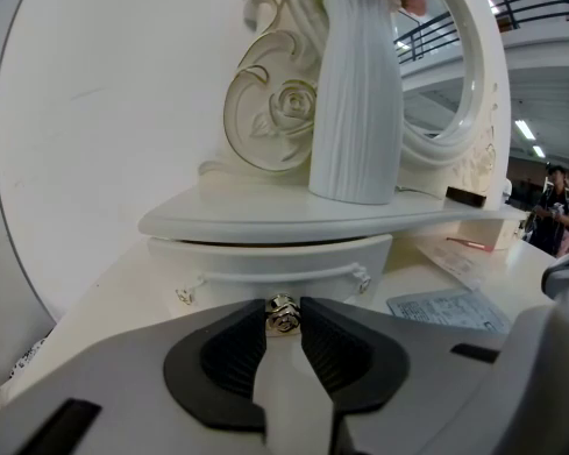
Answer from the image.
Question: Determine the additional camera distance of pixel [327, 164] over pixel [342, 230]. Answer in cm.
Answer: Roughly 4.6 centimetres.

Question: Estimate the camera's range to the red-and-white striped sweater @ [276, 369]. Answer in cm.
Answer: This photo doesn't show any red-and-white striped sweater.

Question: How far is the small curved drawer @ [269, 265] from where the picture was taken? Answer in cm.
Answer: The depth is 10.2 centimetres.

Question: For this image, determine the depth of pixel [198, 333]. Answer in cm.
Answer: The camera is 6.4 centimetres from pixel [198, 333].

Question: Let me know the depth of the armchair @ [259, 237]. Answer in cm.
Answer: I can't see the armchair here.

